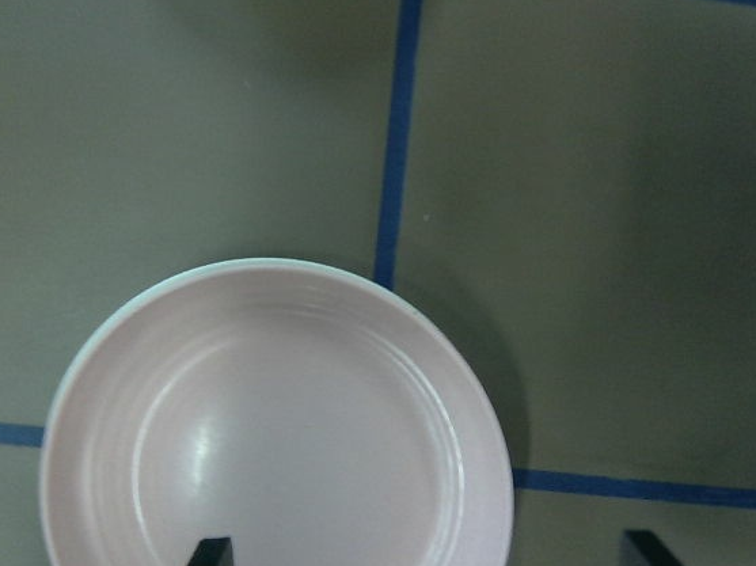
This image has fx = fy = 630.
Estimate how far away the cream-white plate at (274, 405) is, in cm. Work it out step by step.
Physical size ≈ 20.2 cm
Edge pixels: (42, 452), (506, 452)
Apparent size = 506 − 42 = 464 px
Distance from the camera = focal length × physical size ÷ apparent size = 630 × 20.2 ÷ 464 = 27.4 cm
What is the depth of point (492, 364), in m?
0.30
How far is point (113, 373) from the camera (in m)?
0.28
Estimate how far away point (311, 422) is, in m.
0.30
